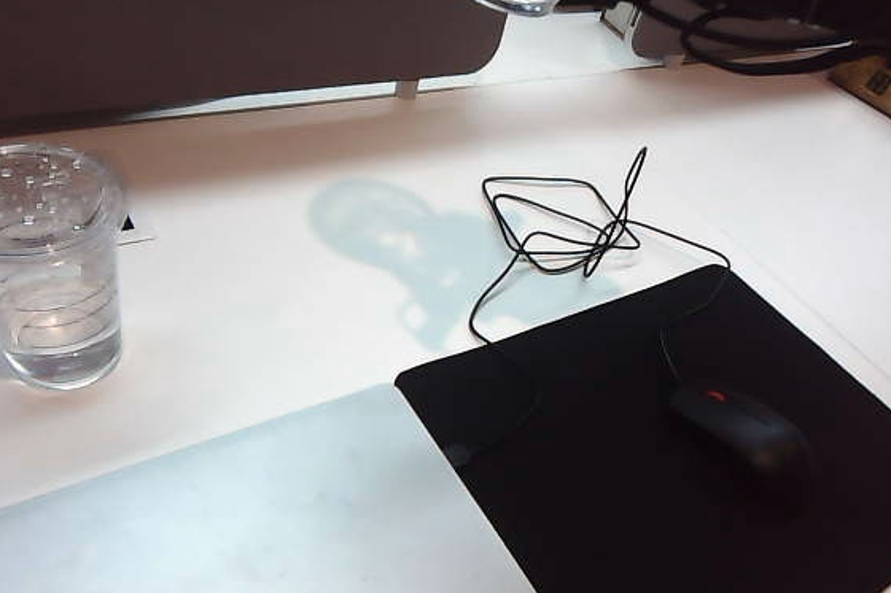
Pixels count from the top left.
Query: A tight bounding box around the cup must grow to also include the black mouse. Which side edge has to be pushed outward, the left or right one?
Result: Right
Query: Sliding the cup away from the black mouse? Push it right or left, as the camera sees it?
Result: Left
